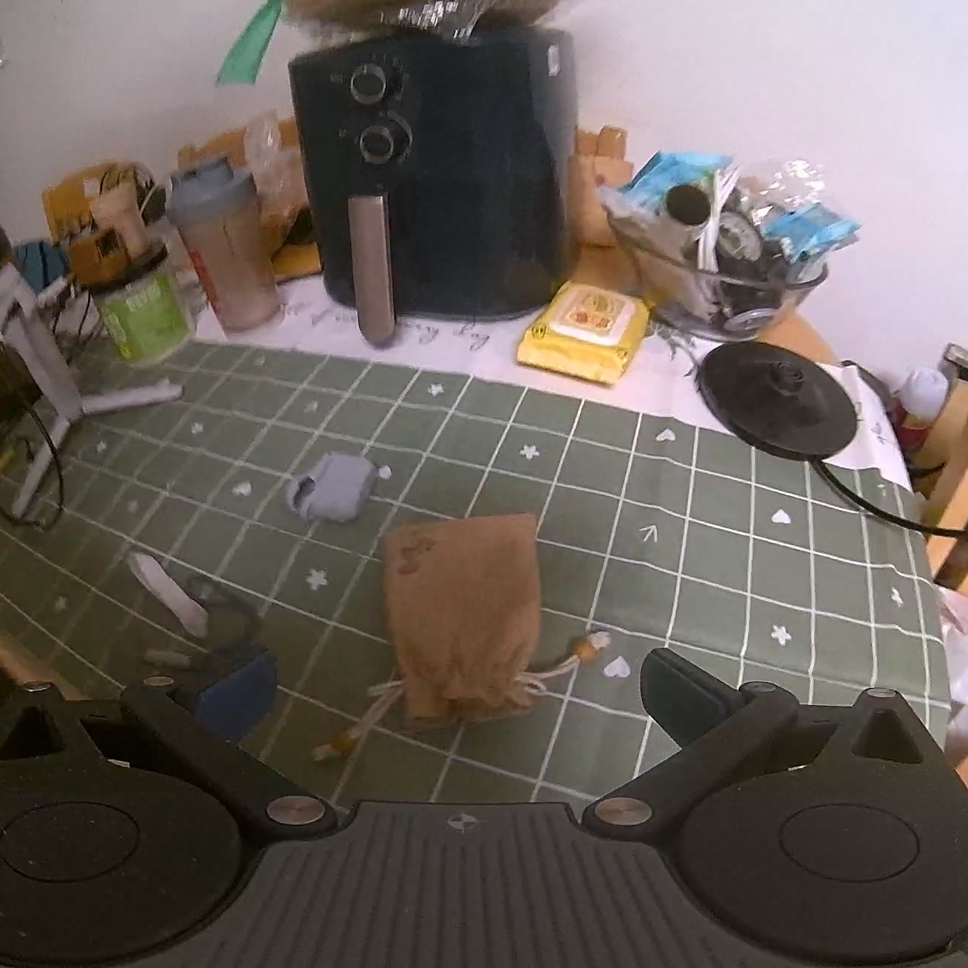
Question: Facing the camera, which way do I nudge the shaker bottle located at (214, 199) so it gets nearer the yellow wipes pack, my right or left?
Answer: left

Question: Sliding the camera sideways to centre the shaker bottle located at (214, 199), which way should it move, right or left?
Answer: left

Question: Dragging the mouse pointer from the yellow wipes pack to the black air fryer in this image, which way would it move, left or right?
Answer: left

